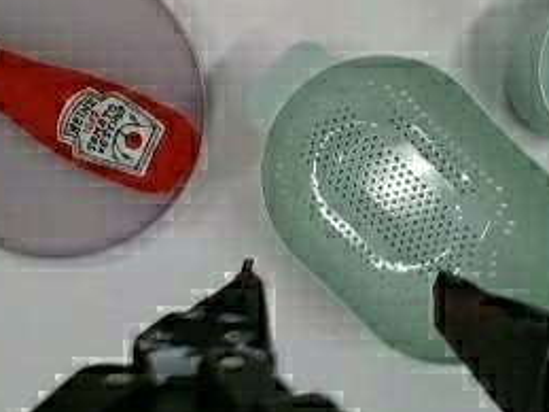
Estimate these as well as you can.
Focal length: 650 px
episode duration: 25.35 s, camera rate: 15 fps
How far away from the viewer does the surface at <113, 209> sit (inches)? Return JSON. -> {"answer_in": 21.2}
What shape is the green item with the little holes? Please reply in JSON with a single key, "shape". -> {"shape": "elongated oval"}
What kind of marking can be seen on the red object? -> It has a white, Heinz-style label with dark lettering and a small red tomato picture.
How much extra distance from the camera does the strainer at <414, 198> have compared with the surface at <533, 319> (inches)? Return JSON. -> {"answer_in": 15.0}
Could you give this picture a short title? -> Gripper Above Kitchen Items
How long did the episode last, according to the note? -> 25.35 s
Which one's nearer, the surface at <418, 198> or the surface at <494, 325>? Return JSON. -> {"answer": "surface at <494, 325>"}
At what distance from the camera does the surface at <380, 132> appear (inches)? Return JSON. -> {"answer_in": 20.4}
